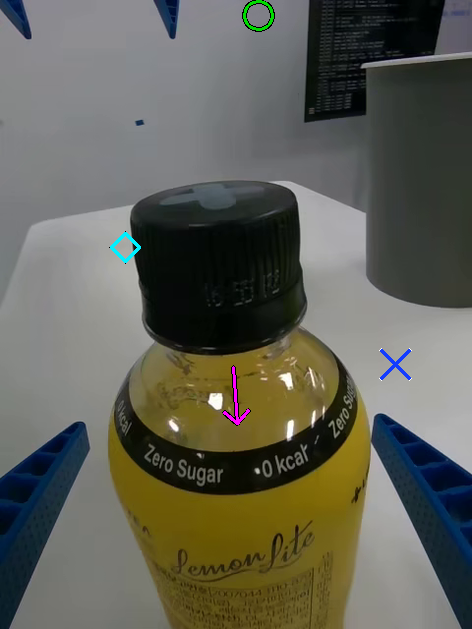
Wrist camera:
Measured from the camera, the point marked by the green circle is 1544 millimeters away.
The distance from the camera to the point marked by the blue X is 344 millimeters.
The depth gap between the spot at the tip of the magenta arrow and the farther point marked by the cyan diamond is 558 millimeters.
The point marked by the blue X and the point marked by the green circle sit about 1747 millimeters from each other.
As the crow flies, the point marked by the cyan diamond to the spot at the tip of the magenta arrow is 606 millimeters.
